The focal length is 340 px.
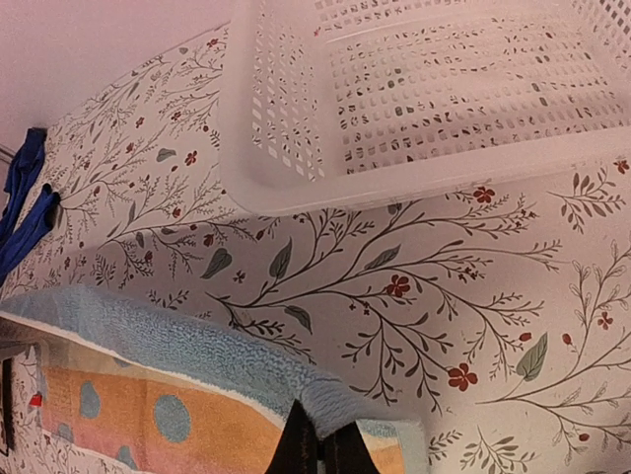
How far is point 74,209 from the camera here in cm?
39.1

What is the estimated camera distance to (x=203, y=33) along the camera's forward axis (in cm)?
41.3

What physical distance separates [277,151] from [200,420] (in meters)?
0.215

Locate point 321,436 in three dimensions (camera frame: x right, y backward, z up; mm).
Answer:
(1, -72, -49)

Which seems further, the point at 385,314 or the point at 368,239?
the point at 368,239

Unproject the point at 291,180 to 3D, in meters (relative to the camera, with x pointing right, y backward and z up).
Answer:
(-0.015, -0.195, 0.032)

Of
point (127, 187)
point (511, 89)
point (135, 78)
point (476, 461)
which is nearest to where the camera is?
point (476, 461)

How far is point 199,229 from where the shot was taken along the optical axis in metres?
0.294

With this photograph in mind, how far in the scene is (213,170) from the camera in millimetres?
311

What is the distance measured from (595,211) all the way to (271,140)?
0.232 m

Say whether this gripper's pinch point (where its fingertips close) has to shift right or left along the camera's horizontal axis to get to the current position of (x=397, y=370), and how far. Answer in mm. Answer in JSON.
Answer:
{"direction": "right", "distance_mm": 52}

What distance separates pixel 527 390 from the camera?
0.560 feet

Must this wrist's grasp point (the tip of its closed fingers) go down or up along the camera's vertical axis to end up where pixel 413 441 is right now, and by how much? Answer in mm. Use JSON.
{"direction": "down", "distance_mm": 81}

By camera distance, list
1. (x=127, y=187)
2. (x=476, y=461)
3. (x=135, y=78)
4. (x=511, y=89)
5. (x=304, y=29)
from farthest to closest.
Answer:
(x=135, y=78) → (x=127, y=187) → (x=304, y=29) → (x=511, y=89) → (x=476, y=461)

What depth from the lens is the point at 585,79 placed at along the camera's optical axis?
0.211 m

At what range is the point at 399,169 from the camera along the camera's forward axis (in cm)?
13.5

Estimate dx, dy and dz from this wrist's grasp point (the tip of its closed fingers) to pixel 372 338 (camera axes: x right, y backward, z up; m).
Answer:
(0.036, -0.124, -0.017)

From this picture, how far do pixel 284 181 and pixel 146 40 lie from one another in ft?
1.400

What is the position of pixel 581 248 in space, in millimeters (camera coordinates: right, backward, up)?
(183, -184, -9)

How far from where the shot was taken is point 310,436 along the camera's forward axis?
7.0 cm

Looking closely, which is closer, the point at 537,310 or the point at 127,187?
the point at 537,310

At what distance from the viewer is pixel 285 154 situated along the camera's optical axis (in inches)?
8.01

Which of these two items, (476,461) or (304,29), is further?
(304,29)

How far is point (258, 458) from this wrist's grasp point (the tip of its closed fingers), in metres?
0.167

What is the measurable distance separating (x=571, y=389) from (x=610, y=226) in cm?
11.8

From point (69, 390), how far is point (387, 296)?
36.2 cm

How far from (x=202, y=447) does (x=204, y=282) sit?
0.141 meters
